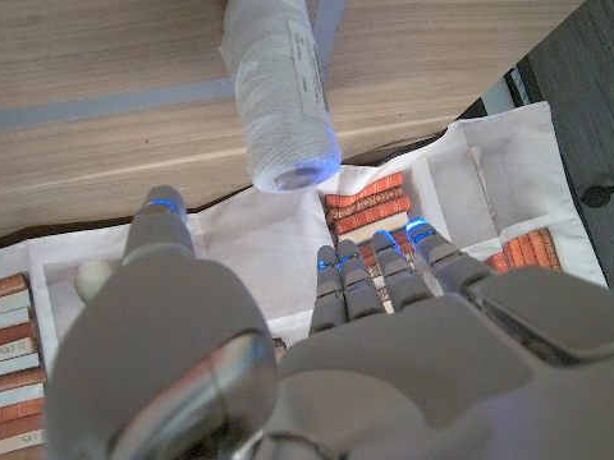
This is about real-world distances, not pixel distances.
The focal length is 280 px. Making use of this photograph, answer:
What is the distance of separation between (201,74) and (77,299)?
0.340m

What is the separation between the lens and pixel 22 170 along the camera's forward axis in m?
0.251

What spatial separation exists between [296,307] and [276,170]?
28.3 centimetres

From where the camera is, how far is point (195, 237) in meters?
0.430

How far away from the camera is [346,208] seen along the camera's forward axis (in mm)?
435

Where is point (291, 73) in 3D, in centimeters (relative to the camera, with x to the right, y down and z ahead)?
(-0.8, -7.1, 14.3)

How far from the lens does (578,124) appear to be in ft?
4.402

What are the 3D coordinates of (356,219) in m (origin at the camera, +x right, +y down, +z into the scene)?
(0.074, -0.014, 0.440)

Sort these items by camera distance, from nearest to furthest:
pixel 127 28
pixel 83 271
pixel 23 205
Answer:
pixel 127 28 < pixel 23 205 < pixel 83 271

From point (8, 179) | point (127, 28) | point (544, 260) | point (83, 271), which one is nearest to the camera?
point (127, 28)

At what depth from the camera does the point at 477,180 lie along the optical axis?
17.89 inches

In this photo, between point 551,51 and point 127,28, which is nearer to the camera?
point 127,28

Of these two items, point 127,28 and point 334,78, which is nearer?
point 127,28

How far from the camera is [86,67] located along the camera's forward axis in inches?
6.92

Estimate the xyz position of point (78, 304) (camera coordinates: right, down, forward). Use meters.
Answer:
(-0.309, 0.093, 0.364)

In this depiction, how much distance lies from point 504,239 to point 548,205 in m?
0.103

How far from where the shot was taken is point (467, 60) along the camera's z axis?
0.275 m

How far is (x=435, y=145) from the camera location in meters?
0.456

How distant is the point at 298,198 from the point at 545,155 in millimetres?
445

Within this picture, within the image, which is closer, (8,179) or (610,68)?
(8,179)

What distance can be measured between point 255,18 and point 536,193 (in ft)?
1.831

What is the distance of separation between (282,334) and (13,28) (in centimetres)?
36.2

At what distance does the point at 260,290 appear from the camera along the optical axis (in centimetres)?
40.8
